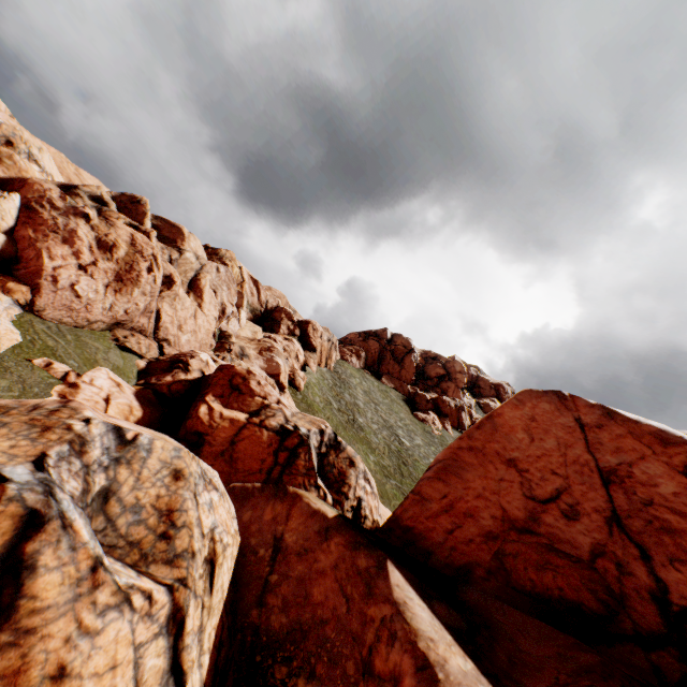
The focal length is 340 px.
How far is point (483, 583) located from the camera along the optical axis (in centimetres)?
1425

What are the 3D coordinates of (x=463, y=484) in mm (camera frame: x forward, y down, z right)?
(16328, 6710, 5689)

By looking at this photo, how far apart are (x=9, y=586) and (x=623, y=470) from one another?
68.7 feet

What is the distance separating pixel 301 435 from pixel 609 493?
14.2 m

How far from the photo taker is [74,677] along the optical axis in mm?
5121

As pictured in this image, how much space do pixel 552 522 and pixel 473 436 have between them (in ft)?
15.8

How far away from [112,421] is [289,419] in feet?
32.2

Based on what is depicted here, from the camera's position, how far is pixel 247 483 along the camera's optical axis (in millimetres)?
13289

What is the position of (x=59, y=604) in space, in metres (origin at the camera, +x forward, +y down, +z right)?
(5.23, 3.98, -4.32)

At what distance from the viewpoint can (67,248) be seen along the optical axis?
53.2ft

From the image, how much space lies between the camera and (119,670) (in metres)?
5.59

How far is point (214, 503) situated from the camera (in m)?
9.27

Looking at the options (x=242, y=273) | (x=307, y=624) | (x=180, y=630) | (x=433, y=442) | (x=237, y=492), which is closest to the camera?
(x=180, y=630)

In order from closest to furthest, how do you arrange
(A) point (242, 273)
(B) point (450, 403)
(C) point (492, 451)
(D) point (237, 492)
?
1. (D) point (237, 492)
2. (C) point (492, 451)
3. (A) point (242, 273)
4. (B) point (450, 403)

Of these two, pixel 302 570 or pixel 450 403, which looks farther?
pixel 450 403

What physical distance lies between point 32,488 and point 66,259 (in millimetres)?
14318

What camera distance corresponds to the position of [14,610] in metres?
4.89

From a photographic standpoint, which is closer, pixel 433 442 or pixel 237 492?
pixel 237 492

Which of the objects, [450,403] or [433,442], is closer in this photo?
[433,442]

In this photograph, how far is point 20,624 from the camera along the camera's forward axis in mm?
4879

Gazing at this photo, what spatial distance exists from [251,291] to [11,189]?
1139 inches

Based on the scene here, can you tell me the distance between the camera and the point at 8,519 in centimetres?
517

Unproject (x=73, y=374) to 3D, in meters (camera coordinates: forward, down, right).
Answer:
(13.80, 1.23, -10.84)
